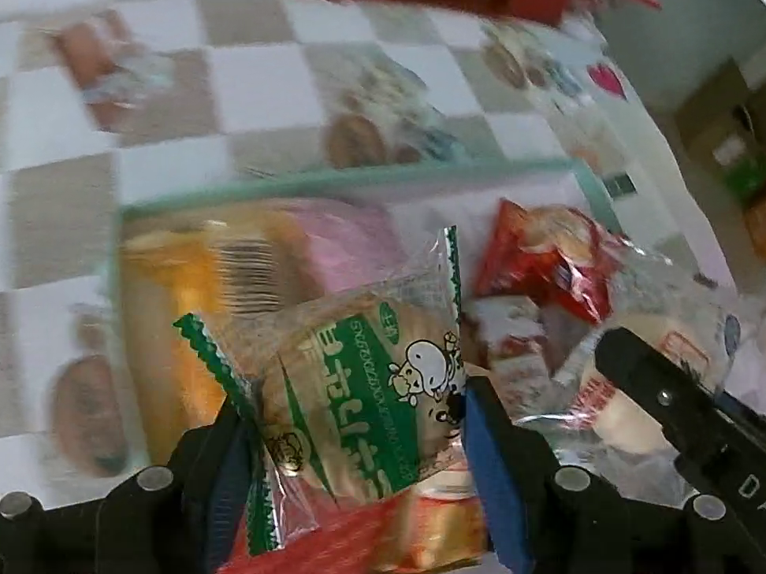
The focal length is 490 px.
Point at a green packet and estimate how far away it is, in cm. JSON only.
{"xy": [344, 382], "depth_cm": 11.2}
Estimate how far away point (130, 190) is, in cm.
22.1
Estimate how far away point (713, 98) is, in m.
1.263
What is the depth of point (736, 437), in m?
0.091
